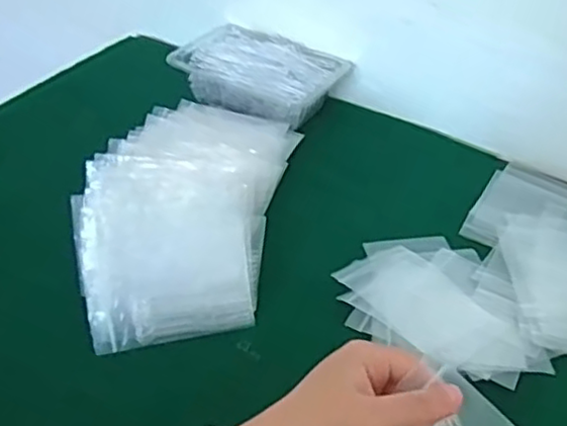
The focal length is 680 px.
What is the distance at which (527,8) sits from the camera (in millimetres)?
888

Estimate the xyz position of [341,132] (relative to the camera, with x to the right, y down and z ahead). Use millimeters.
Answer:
(64, -86, 742)

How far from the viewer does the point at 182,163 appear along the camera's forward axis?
23.35 inches

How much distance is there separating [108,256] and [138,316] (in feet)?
0.17

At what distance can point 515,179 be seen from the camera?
70.6cm

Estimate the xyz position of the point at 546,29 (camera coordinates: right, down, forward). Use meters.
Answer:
(0.343, -0.236, 0.879)

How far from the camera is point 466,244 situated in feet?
2.05

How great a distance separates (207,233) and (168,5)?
688 mm

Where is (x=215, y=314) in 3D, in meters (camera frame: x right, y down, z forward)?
(-0.052, 0.080, 0.538)

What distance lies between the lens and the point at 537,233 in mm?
634

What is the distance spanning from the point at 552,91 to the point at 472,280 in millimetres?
424

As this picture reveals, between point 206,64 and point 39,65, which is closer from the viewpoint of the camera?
point 206,64

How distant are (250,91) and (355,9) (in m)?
0.43

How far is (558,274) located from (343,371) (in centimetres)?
29.0

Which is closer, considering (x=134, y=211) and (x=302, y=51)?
(x=134, y=211)

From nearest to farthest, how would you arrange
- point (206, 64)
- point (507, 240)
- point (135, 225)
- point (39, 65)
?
point (135, 225) < point (507, 240) < point (206, 64) < point (39, 65)

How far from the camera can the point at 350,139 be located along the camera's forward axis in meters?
0.74

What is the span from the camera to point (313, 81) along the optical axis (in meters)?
0.75

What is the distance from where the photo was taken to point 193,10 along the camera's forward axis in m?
1.14

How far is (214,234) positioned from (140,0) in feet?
2.27

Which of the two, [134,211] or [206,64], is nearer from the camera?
[134,211]

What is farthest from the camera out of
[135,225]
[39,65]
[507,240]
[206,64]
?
[39,65]

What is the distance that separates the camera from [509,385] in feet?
1.64
